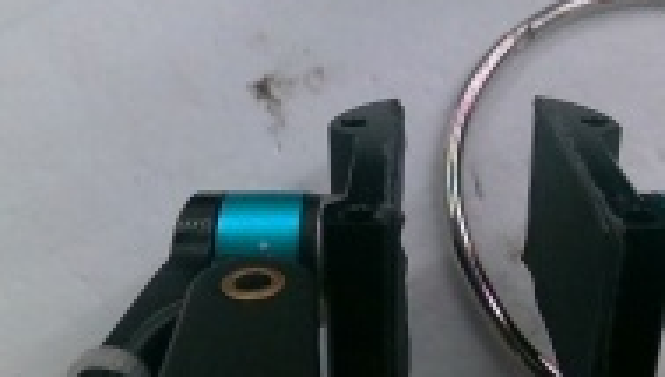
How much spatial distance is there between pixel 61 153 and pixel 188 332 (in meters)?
0.072

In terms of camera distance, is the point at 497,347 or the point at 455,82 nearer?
the point at 497,347

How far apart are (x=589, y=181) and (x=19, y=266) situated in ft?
0.275

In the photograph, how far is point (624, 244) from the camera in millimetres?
70

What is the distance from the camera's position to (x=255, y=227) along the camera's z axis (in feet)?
0.274

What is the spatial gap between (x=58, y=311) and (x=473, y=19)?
86 mm

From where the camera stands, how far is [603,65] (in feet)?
0.439

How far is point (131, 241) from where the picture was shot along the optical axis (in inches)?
4.71

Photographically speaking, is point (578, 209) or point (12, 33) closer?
point (578, 209)

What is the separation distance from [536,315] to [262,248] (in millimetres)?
49

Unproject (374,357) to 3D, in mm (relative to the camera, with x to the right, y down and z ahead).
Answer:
(4, 17, 77)

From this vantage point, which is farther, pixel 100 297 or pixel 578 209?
pixel 100 297

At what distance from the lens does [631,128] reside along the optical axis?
0.418 ft

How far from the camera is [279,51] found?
137 mm

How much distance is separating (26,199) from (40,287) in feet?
0.051

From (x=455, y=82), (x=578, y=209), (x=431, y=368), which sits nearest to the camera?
(x=578, y=209)

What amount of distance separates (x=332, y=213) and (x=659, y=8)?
0.321 ft

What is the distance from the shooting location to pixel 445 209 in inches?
4.77

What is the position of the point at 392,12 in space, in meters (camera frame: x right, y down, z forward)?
(0.011, -0.033, 0.141)

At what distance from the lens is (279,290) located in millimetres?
70

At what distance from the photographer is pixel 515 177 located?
12.3 centimetres

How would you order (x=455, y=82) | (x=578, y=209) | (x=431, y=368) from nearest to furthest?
(x=578, y=209) < (x=431, y=368) < (x=455, y=82)

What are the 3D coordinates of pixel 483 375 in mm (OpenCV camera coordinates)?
(22, 26, 108)
